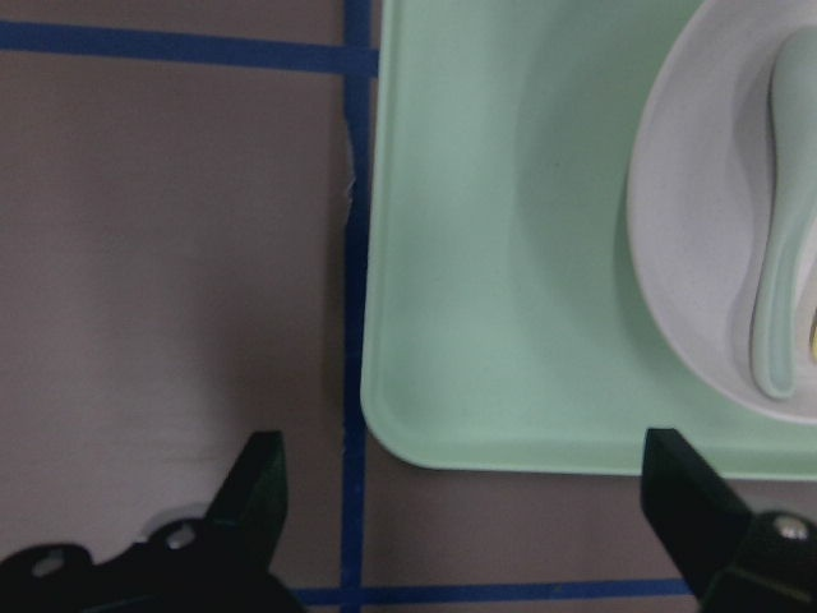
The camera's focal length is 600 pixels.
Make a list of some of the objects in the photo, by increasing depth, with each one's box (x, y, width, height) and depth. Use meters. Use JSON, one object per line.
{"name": "light green spoon", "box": [752, 28, 65, 372], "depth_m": 0.221}
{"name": "white bowl", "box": [628, 0, 189, 423], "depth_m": 0.240}
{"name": "light green tray", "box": [361, 0, 456, 479], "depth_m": 0.248}

